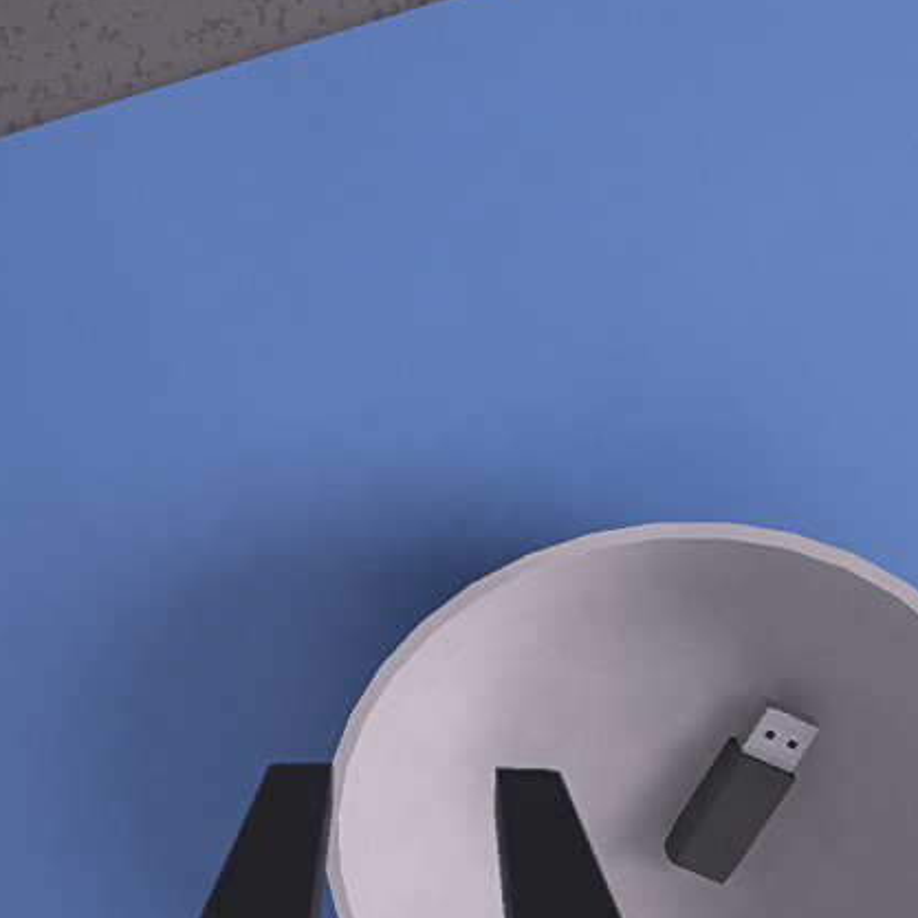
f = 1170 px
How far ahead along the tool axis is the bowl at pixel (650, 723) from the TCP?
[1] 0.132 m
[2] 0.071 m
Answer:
[1]
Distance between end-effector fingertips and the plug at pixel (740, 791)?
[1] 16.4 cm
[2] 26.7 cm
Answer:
[1]
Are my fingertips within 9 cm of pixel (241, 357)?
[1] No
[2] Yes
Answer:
[1]
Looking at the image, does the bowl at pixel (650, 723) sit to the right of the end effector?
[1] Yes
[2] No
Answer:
[1]
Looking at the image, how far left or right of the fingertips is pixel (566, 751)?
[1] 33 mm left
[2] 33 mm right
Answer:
[2]
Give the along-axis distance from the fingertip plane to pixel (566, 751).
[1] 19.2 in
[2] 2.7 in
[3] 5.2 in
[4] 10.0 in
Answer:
[3]
